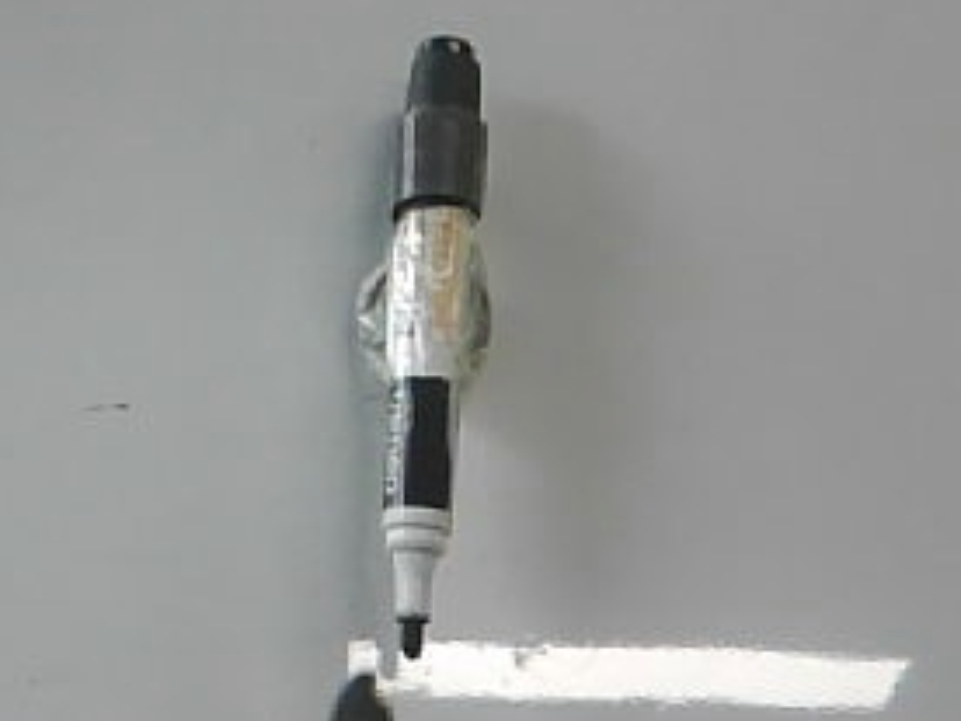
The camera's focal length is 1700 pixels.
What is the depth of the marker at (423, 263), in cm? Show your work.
True size ≈ 13.2 cm
Edge pixels: (423, 43), (423, 653)
Size in the image = 653 − 43 = 610 px
Distance from the camera = focal length × true size ÷ size in the image = 1700 × 13.2 ÷ 610 = 36.8 cm
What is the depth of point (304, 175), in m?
0.389
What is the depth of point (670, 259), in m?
0.389
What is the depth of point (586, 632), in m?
0.372
